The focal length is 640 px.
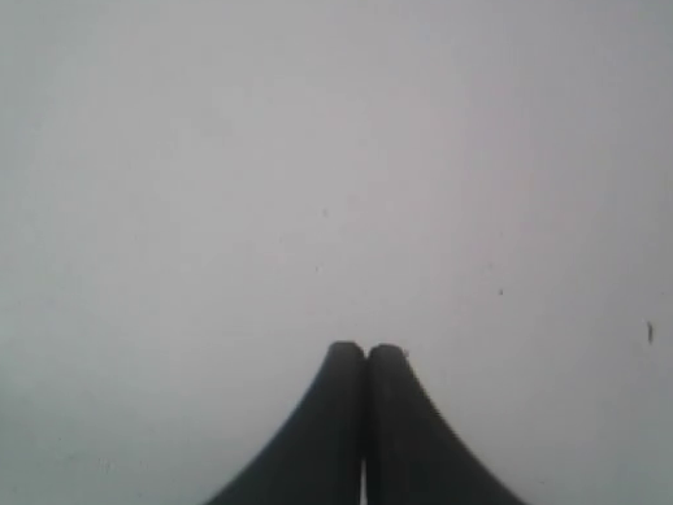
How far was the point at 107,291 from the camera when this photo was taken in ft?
1.282

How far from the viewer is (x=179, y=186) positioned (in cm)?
42.2

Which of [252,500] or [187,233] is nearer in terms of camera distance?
[252,500]

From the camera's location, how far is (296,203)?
42.9 centimetres

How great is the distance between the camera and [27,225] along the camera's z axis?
1.307 ft

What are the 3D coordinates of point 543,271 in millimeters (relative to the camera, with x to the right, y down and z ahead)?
(142, 13, 436)

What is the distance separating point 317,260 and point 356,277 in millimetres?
28

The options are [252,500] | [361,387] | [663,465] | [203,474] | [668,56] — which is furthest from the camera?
[668,56]

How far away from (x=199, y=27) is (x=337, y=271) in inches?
8.29

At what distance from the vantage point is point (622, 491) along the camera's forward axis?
38.7 centimetres

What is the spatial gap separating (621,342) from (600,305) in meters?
0.027

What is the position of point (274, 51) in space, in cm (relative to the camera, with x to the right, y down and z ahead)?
(-4.6, -14.9, 47.1)

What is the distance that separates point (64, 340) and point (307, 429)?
1.075 ft

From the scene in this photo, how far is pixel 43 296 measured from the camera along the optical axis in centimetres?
38.5

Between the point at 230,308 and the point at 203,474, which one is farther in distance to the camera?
the point at 230,308

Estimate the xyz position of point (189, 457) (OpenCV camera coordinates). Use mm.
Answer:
(-80, 112, 363)

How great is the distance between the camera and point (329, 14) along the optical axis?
1.611 ft

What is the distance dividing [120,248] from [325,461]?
0.349 metres

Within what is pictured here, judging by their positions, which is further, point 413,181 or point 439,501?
point 413,181

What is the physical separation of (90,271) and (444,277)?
22.1 centimetres

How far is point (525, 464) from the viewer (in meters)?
0.385

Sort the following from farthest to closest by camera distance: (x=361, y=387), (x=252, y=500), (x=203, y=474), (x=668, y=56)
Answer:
(x=668, y=56)
(x=203, y=474)
(x=361, y=387)
(x=252, y=500)

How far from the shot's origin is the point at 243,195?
0.426 metres
